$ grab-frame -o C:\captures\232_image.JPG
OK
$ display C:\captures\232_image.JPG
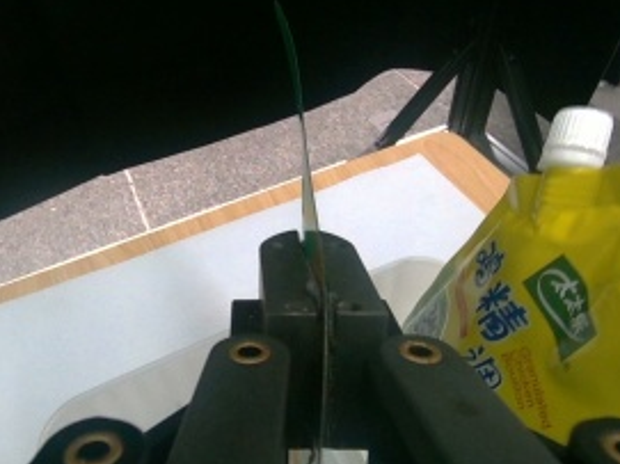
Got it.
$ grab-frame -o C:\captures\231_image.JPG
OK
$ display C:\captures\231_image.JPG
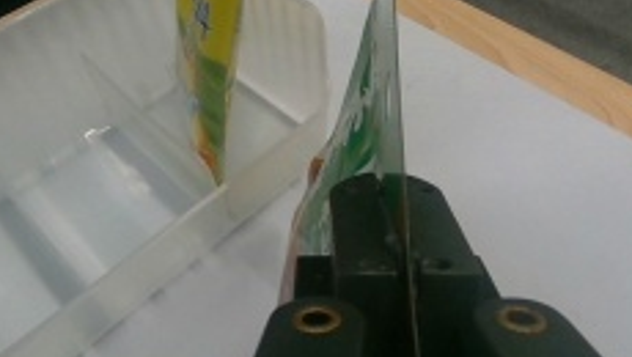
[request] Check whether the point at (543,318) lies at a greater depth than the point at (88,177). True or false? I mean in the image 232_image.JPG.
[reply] False.
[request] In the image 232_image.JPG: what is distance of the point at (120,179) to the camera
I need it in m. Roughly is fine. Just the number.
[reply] 1.5
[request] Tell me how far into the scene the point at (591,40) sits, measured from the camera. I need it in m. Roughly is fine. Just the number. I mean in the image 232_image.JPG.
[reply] 1.1
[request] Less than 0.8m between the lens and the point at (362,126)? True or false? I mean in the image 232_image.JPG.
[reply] False.
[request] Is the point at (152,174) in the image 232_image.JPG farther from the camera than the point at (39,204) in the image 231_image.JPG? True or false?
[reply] True.
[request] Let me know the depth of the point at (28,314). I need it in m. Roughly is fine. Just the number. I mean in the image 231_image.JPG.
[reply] 0.3
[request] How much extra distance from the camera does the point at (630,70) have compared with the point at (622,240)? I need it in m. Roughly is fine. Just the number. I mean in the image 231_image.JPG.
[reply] 1.0
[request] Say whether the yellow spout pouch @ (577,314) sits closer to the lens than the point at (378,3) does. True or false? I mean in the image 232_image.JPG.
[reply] True.
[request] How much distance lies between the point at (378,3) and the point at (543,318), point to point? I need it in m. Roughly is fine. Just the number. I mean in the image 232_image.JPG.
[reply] 1.3
